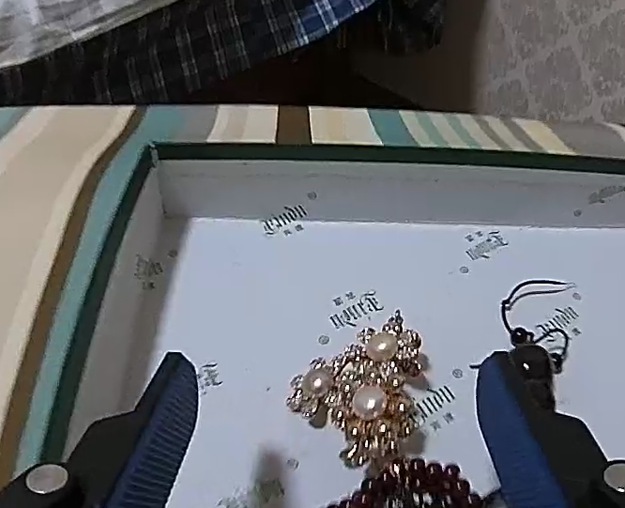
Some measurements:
In this picture, how far from the camera is the point at (337, 84)? No need to be exact.
Answer:
1.02 m
In this picture, how far from the camera is the shallow white box lid at (190, 264)? No need to be exact.
Answer:
0.20 m
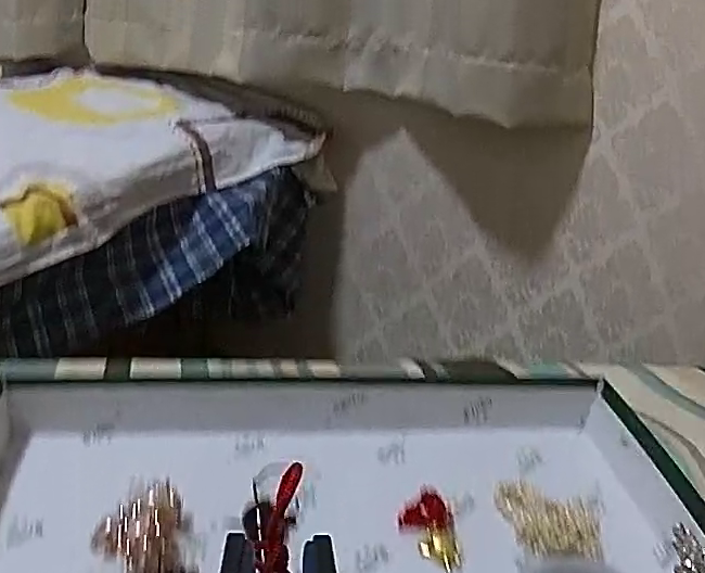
In this picture, how far from the camera is the point at (293, 272)? No need to be exact.
Answer:
1.05 m
In this picture, how far from the camera is the point at (578, 432)? No need to be exact.
Answer:
0.37 m
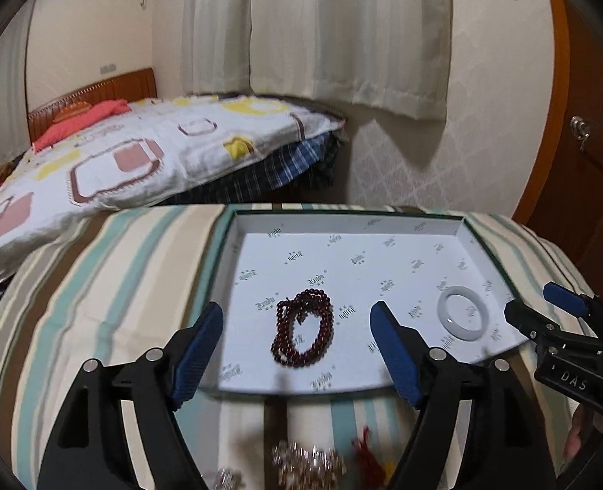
In this picture, how far from the camera is the patterned quilt at (120, 163)? No need to be exact.
Answer:
0.44 m
In this picture, how far from the camera is the point at (101, 308)? No need to be exact.
Answer:
0.19 m
